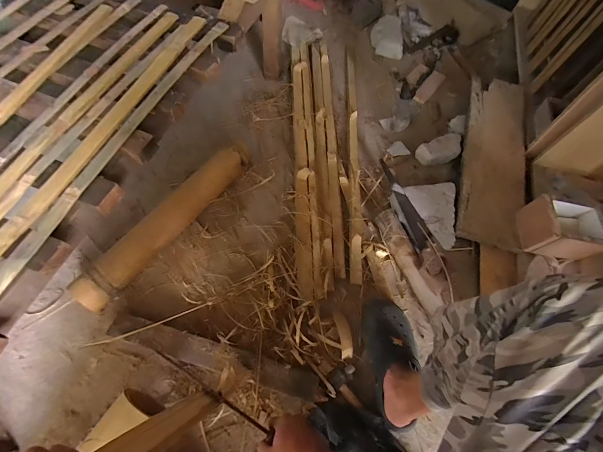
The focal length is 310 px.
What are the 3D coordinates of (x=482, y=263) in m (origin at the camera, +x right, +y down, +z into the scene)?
(0.512, 0.104, 0.872)

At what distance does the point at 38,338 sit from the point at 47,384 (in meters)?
0.11

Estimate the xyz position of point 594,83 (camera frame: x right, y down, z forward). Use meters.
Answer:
(0.738, -0.358, 0.778)

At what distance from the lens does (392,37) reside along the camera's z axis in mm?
1233

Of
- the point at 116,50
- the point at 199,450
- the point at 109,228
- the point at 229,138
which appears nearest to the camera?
the point at 199,450

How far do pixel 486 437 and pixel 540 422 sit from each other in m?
0.06

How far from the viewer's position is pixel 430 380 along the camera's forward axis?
55.0cm

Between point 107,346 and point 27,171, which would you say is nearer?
point 27,171

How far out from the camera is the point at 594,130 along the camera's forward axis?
1.01m

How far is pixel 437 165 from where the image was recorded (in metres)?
1.01

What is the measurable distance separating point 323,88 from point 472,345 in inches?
38.98

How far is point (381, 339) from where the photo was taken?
27.93 inches

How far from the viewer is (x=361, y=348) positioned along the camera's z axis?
761 millimetres

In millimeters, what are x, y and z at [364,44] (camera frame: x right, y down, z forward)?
(268, -779, 1317)

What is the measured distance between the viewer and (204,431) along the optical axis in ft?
2.23

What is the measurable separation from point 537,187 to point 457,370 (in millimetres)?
760

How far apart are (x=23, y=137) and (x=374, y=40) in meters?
1.24

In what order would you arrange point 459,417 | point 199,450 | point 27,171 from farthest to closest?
point 199,450, point 27,171, point 459,417

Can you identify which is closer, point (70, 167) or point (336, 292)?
point (70, 167)

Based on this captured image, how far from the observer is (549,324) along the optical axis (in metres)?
0.35

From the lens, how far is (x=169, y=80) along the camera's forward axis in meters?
0.69

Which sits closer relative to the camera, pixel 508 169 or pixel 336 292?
pixel 336 292

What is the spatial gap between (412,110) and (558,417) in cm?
102.8
